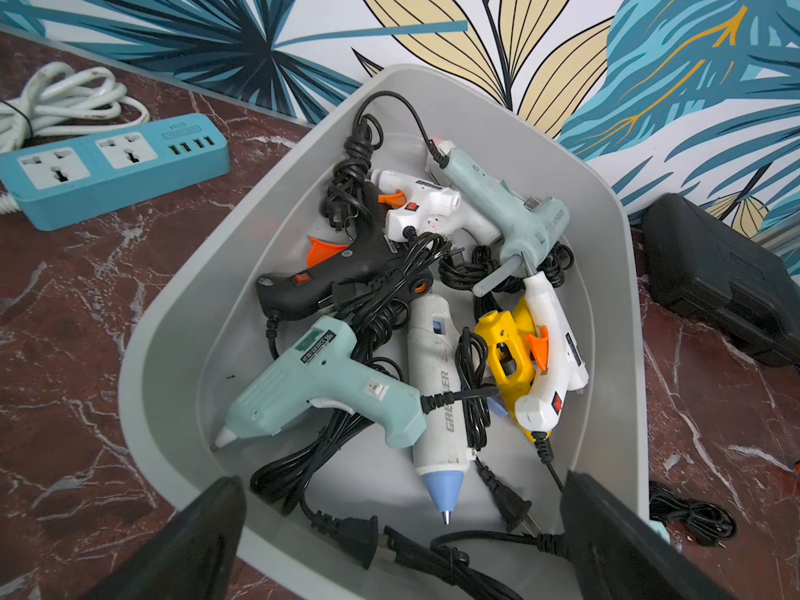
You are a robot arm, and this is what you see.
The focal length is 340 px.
Question: Would a straight approach by the gripper come within 0.05 m of the white glue gun at pixel (428,207)?
Answer: Yep

Question: Should the gripper translate right or left in the image frame to increase separation from the plug at pixel (511,505)?
Answer: Left

Question: Someone wants to drag the plug at pixel (511,505) to the mint hot melt glue gun at pixel (315,376). Do they drag it right or left in the picture?
Answer: Left

Question: Which is it in the photo: is the white glue gun at pixel (428,207) up or down from the plug at pixel (511,505)?
Answer: Up

